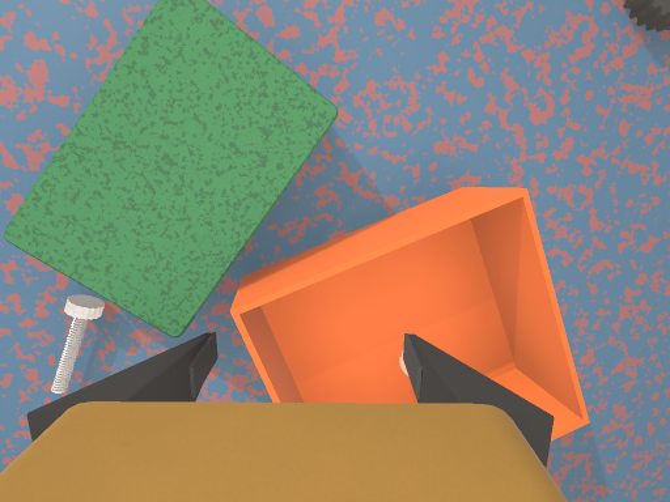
### Of the bin at (422, 292) and the bolt at (80, 314), which one is farther from the camera?
a: the bolt
b: the bin
b: the bin

### Can you tell me which is farther away, the spot at pixel (511, 110) or the sponge at (172, 165)?
a: the spot at pixel (511, 110)
b: the sponge at (172, 165)
a: the spot at pixel (511, 110)

### Estimate depth: the spot at pixel (25, 297).
a: 174 mm
b: 377 mm
a: 174 mm

### Checking: how far is the spot at pixel (340, 127) from my camera right now?
a: 181 mm
b: 94 mm
a: 181 mm

### What's the range from the camera to the spot at pixel (433, 81)?
a: 90 mm
b: 22 mm
c: 184 mm
d: 44 mm
c: 184 mm

### Please determine how far apart the bolt at (80, 314) and the sponge at (172, 165) are.
a: 37 mm
b: 54 mm
c: 25 mm
d: 78 mm
d: 78 mm

### The bin at (422, 292) is how far from the spot at pixel (340, 127)?
a: 47 mm
b: 91 mm
b: 91 mm

### Estimate the true distance between the spot at pixel (329, 92) and the spot at pixel (649, 324).
a: 471 mm
b: 225 mm
c: 107 mm
d: 51 mm
b: 225 mm

